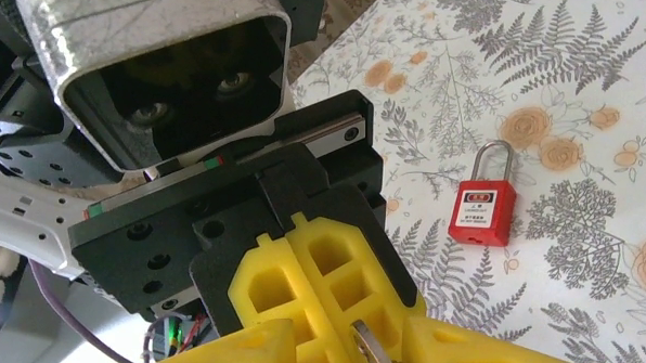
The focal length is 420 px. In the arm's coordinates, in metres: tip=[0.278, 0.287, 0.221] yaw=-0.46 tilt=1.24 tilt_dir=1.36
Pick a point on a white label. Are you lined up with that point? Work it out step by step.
White label: at (476, 208)
Spot straight below the gripper: (359, 343)
Offset right in the image ≈ -0.012 m (as if seen from straight overhead; perspective puts the point's pixel right of the landing spot)
Offset up in the image ≈ 0.150 m
Image right, in the arm's axes = (cos(yaw), sin(yaw)) = (cos(-0.46), sin(-0.46)) = (0.896, -0.444)
Image up, in the arm's axes = (-sin(yaw), cos(yaw)) = (0.444, 0.896)
Move = offset right × image right + offset up × image up = -0.012 × (0.896, -0.444) + 0.150 × (0.444, 0.896) = (0.056, 0.140) m
Target = tip + move = (0.278, 0.287) + (0.056, 0.140) = (0.334, 0.427) m
Distance to move = √(0.056² + 0.140²) = 0.151 m
Lined up (within 0.02 m)? 0.151 ≥ 0.02, so no
